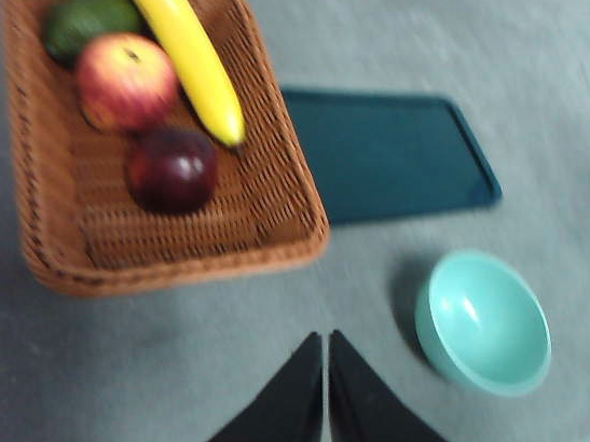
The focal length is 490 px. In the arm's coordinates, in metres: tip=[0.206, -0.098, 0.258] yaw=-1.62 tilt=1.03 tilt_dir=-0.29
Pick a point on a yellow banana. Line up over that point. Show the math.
Yellow banana: at (187, 51)
Where the gripper would land: below the picture
Offset right in the picture ≈ -0.061 m
Offset up in the picture ≈ 0.303 m
Picture right, in the arm's axes = (cos(yaw), sin(yaw)) = (cos(-1.62), sin(-1.62)) = (-0.049, -0.999)
Picture up, in the arm's axes = (-sin(yaw), cos(yaw)) = (0.999, -0.049)
Move = offset right * picture right + offset up * picture up = -0.061 * (-0.049, -0.999) + 0.303 * (0.999, -0.049) = (0.306, 0.046) m
Goal = tip + move = (0.206, -0.098) + (0.306, 0.046) = (0.512, -0.052) m
Distance to move = sqrt(0.306^2 + 0.046^2) = 0.309 m
Lined up before the move (within 0.02 m)? 0.309 >= 0.02, so no
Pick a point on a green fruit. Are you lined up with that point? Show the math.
Green fruit: at (90, 17)
Where the gripper would land: below the picture
Offset right in the picture ≈ -0.134 m
Offset up in the picture ≈ 0.299 m
Picture right, in the arm's axes = (cos(yaw), sin(yaw)) = (cos(-1.62), sin(-1.62)) = (-0.049, -0.999)
Picture up, in the arm's axes = (-sin(yaw), cos(yaw)) = (0.999, -0.049)
Move = offset right * picture right + offset up * picture up = -0.134 * (-0.049, -0.999) + 0.299 * (0.999, -0.049) = (0.305, 0.119) m
Goal = tip + move = (0.206, -0.098) + (0.305, 0.119) = (0.511, 0.021) m
Distance to move = sqrt(0.305^2 + 0.119^2) = 0.327 m
Lined up (within 0.02 m)? 0.327 >= 0.02, so no
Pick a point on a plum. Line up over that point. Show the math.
Plum: at (173, 169)
Where the gripper would land: below the picture
Offset right in the picture ≈ -0.051 m
Offset up in the picture ≈ 0.181 m
Picture right, in the arm's axes = (cos(yaw), sin(yaw)) = (cos(-1.62), sin(-1.62)) = (-0.049, -0.999)
Picture up, in the arm's axes = (-sin(yaw), cos(yaw)) = (0.999, -0.049)
Move = offset right * picture right + offset up * picture up = -0.051 * (-0.049, -0.999) + 0.181 * (0.999, -0.049) = (0.183, 0.042) m
Goal = tip + move = (0.206, -0.098) + (0.183, 0.042) = (0.389, -0.056) m
Distance to move = sqrt(0.183^2 + 0.042^2) = 0.188 m
Lined up before the move (within 0.02 m)? 0.188 >= 0.02, so no
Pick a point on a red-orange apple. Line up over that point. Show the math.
Red-orange apple: at (125, 80)
Where the gripper would land: below the picture
Offset right in the picture ≈ -0.095 m
Offset up in the picture ≈ 0.238 m
Picture right, in the arm's axes = (cos(yaw), sin(yaw)) = (cos(-1.62), sin(-1.62)) = (-0.049, -0.999)
Picture up, in the arm's axes = (-sin(yaw), cos(yaw)) = (0.999, -0.049)
Move = offset right * picture right + offset up * picture up = -0.095 * (-0.049, -0.999) + 0.238 * (0.999, -0.049) = (0.242, 0.083) m
Goal = tip + move = (0.206, -0.098) + (0.242, 0.083) = (0.448, -0.015) m
Distance to move = sqrt(0.242^2 + 0.083^2) = 0.256 m
Lined up before the move (within 0.02 m)? 0.256 >= 0.02, so no
